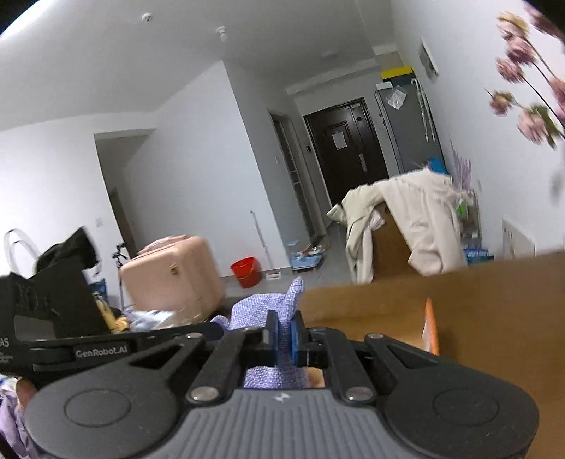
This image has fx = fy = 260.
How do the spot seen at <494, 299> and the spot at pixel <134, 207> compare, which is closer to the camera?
spot seen at <494, 299>
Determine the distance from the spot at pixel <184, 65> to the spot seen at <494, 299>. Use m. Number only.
3.25
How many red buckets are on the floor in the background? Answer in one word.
One
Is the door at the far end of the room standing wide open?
No, it's closed.
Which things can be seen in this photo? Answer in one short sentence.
A black gripper, a pale purple cloth, a chair with a cream garment over it, a red bucket, a dark door and pink flowers are in view.
